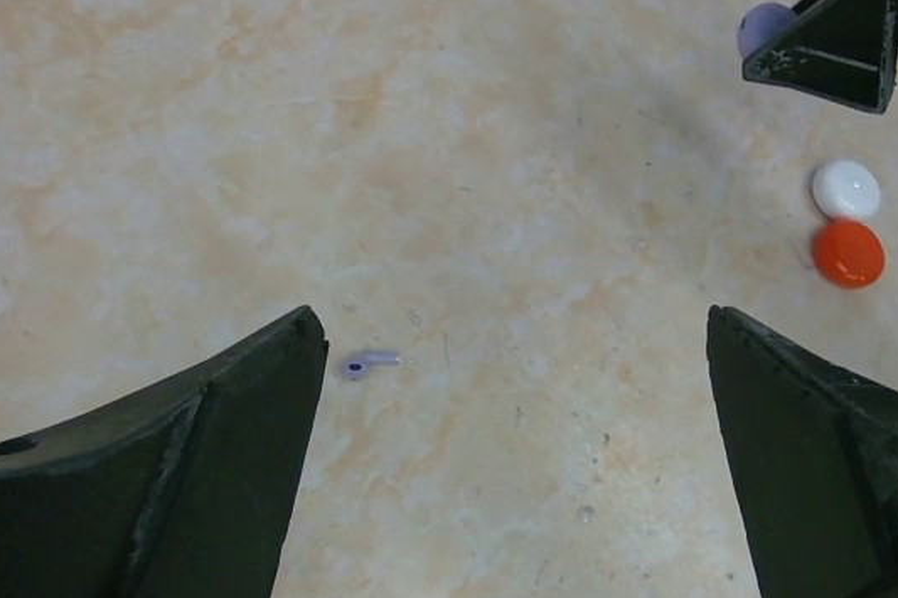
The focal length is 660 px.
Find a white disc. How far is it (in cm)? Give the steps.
Position in the image: (846, 189)
Edge pixels: (812, 190), (878, 190)
Apparent span = 878 - 812 = 66 px
Real span ≈ 4.8 cm
Distance = focal length · real span / apparent span = 660 · 4.8 / 66 = 48.0 cm
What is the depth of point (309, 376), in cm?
13.8
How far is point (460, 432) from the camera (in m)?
0.365
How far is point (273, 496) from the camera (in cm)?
11.8
